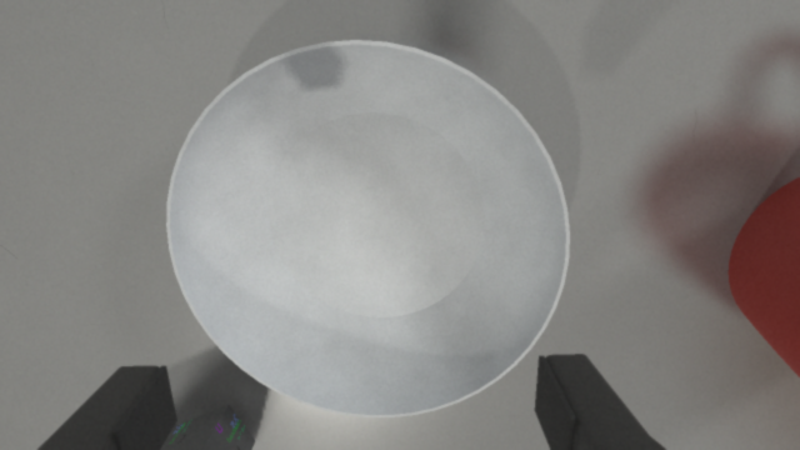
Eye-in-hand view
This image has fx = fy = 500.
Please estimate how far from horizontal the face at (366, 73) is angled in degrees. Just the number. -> 48
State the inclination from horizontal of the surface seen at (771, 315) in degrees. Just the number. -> 86
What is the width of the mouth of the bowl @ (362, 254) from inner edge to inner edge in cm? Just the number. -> 13.8
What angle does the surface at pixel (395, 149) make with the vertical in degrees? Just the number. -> 90
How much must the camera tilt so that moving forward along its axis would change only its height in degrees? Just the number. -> 21
